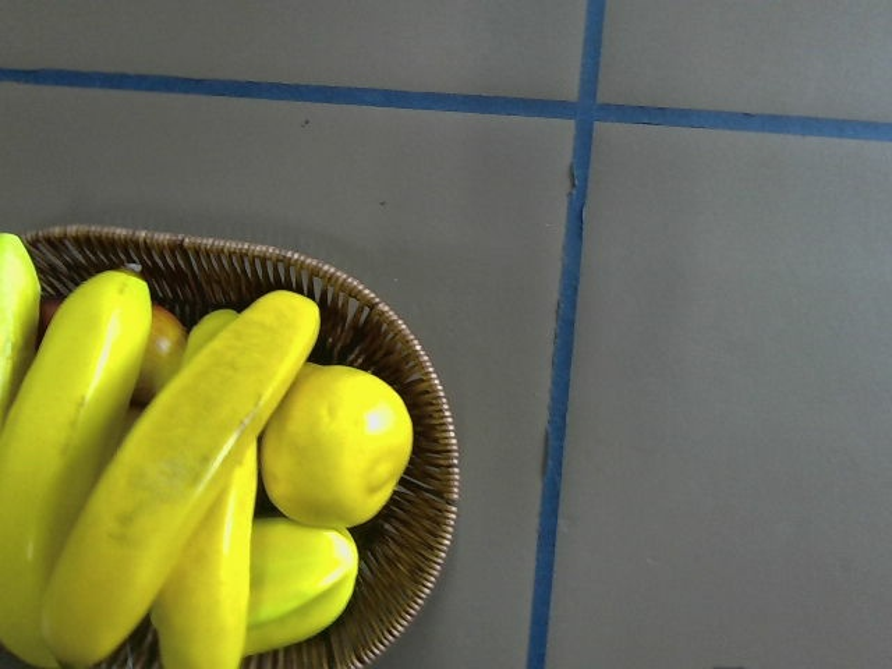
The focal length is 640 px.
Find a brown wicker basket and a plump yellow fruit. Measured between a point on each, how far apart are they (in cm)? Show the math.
Brown wicker basket: pixel (197, 275), depth ≈ 34.8 cm
Plump yellow fruit: pixel (336, 442), depth ≈ 29.2 cm
Offset in the image plane ≈ 11.7 cm
Depth offset = 34.8 − 29.2 = 5.6 cm
Distance = √(offset in the image plane² + depth offset²) = √(11.7² + 5.6²) = 13.0 cm
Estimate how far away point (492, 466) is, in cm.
36.1
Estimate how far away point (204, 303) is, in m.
0.362
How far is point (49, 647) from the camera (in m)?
0.241
